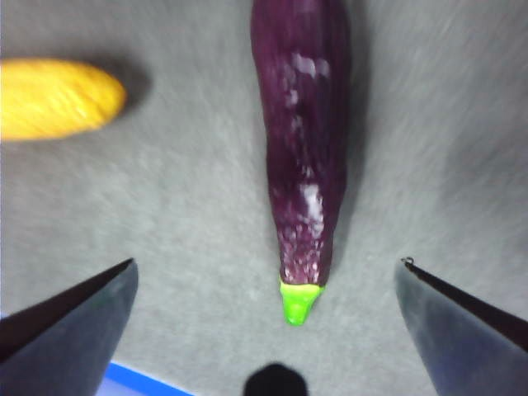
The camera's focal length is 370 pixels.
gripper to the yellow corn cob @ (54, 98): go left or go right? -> left
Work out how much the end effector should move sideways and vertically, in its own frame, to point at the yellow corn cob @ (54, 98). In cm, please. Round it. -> It's 11 cm to the left and 5 cm up.
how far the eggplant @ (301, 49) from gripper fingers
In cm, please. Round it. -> It measures 9 cm.
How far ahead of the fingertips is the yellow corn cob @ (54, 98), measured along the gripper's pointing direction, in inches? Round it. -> 3 in more.
